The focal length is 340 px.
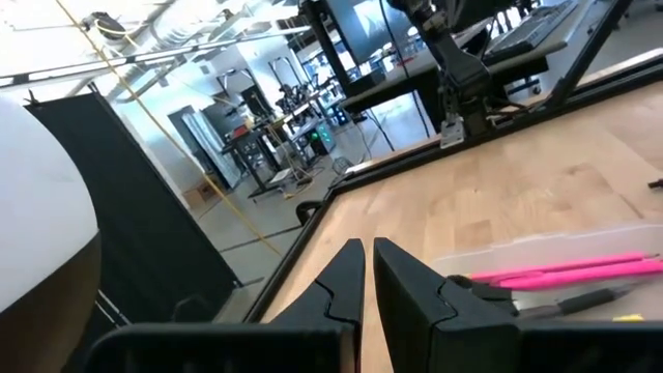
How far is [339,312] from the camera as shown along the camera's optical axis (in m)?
0.061

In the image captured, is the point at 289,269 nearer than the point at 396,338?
No

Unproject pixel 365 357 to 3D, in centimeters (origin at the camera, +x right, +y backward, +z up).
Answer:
(3.3, -35.1, -17.6)

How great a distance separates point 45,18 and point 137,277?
304.3 cm

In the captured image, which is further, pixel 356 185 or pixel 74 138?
pixel 74 138

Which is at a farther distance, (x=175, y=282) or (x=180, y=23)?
(x=180, y=23)

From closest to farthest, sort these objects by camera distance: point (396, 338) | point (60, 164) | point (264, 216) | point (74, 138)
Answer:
point (396, 338) < point (60, 164) < point (74, 138) < point (264, 216)

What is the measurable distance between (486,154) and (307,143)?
4391 millimetres

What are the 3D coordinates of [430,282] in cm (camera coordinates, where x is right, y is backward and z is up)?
(2.1, -7.4, -2.0)

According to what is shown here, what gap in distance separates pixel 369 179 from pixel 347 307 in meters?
0.755

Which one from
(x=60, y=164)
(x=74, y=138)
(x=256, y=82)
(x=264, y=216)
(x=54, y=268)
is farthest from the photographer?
(x=256, y=82)

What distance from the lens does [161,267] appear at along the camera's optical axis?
93.41 inches

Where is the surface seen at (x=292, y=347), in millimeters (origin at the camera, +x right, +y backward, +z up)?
(-4, -36, -17)

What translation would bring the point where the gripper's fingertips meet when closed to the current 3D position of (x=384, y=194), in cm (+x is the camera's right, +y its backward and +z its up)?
(9.7, -60.3, 1.0)

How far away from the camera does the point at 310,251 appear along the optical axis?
2.125ft

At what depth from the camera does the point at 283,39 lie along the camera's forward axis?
5010mm

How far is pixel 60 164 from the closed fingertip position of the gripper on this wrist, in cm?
15.1

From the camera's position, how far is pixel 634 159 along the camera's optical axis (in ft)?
1.363

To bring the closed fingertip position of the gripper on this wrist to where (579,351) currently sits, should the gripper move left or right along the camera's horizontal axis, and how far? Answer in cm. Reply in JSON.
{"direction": "right", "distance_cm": 1.6}

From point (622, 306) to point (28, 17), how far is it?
4769 mm

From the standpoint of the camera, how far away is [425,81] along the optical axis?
111.1 cm

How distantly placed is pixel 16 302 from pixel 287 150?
4.779 metres

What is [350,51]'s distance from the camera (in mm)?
1157

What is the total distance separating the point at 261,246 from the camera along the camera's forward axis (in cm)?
322.5

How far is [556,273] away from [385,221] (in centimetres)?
32.2

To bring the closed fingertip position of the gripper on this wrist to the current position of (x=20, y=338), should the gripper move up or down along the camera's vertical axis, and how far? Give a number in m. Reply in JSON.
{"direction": "down", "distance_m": 0.033}

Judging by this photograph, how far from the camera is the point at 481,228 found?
0.449 meters
